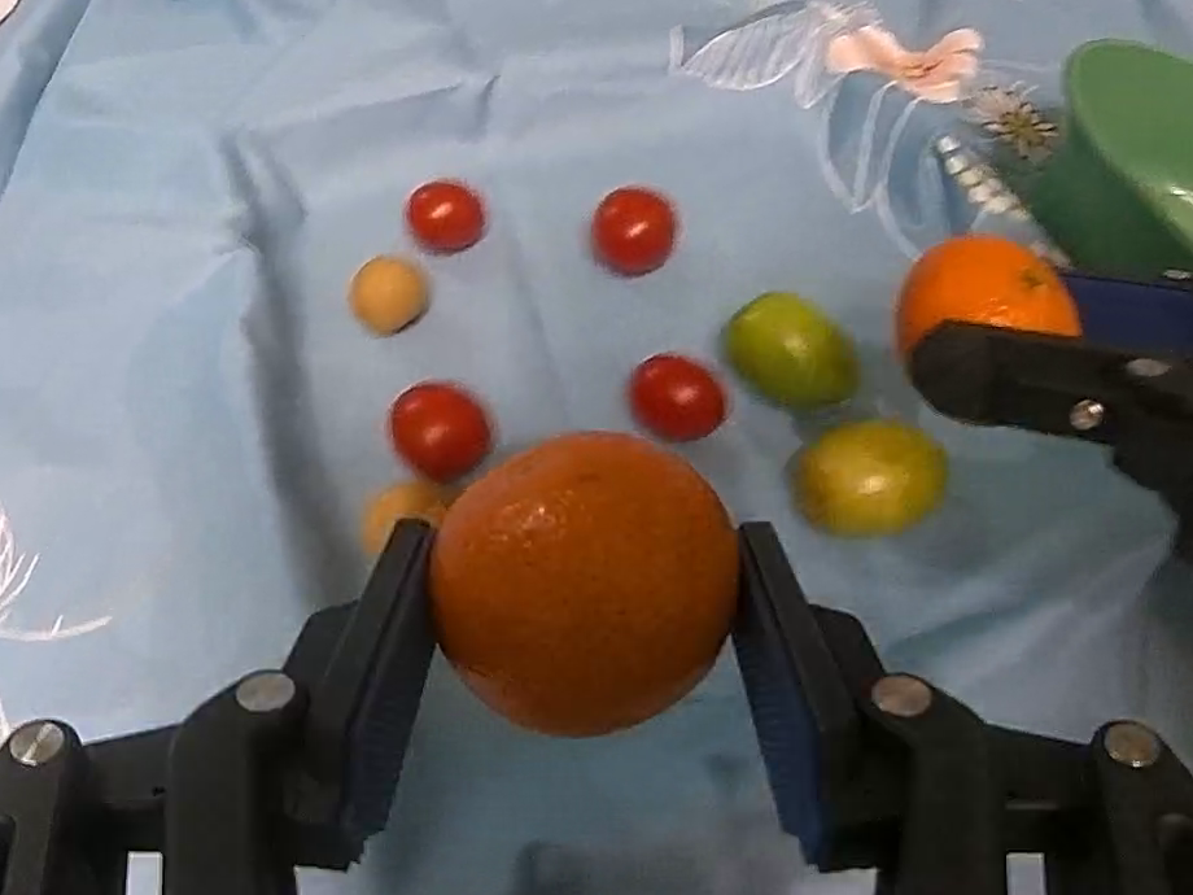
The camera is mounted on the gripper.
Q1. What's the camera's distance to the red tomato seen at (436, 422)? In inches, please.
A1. Around 8.6 in

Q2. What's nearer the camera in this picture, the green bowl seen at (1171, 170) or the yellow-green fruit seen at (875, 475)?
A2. The yellow-green fruit

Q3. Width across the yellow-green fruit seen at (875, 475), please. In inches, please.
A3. Around 1.3 in

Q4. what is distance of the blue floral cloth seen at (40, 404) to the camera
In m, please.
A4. Around 0.226 m

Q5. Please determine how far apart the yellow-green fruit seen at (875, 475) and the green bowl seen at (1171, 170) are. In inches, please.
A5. Around 11.3 in

